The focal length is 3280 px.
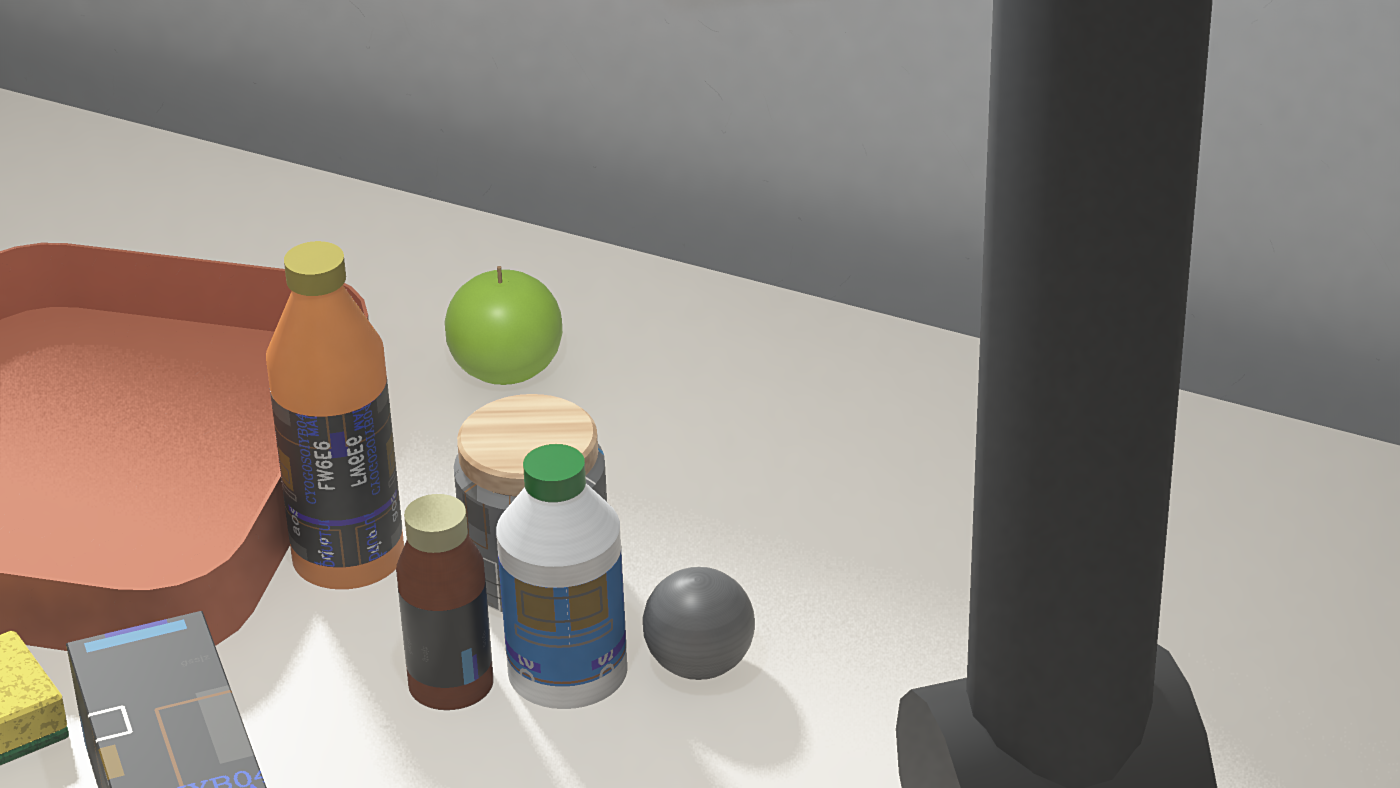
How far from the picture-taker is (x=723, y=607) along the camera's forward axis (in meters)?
1.627

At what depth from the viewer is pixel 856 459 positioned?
1.804 m

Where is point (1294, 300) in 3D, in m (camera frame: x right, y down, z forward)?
(0.338, -0.053, 1.862)

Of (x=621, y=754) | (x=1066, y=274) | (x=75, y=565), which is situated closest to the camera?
(x=1066, y=274)

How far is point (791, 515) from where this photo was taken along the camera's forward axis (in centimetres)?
176.5

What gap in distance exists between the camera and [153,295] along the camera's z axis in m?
1.920

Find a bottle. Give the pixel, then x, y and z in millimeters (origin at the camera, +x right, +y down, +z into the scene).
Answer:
(333,428), at (-186, 18, 1663)

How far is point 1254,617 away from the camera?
1686mm

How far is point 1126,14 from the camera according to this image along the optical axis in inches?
45.83

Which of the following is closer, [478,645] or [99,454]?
[478,645]

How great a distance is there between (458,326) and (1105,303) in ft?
2.179

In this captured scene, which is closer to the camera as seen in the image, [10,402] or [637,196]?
[10,402]

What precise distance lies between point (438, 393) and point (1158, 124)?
2.441 feet

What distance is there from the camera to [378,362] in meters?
1.663

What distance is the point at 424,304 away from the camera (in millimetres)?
1937

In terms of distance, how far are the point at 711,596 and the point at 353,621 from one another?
0.202 meters

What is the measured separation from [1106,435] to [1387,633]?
0.449 meters

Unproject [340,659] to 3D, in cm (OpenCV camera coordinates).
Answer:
(-18.4, 13.6, 167.9)
